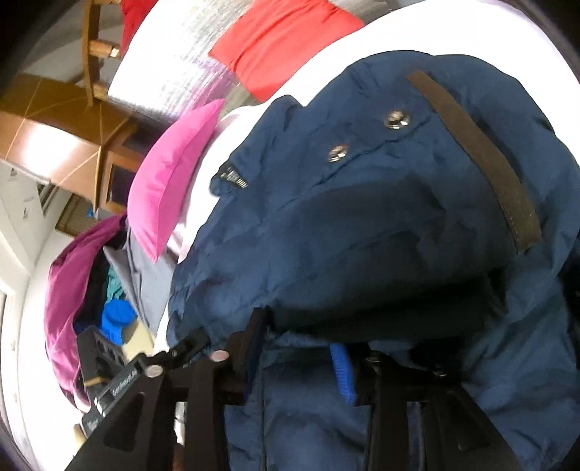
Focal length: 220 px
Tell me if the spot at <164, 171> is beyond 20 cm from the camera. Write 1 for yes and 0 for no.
1
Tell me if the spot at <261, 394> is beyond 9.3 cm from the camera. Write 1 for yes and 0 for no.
1
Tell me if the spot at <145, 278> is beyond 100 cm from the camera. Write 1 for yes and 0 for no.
0
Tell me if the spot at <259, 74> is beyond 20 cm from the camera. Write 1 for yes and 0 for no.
1
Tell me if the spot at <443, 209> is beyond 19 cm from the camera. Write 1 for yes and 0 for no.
0
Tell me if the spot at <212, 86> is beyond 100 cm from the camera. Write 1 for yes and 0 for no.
0
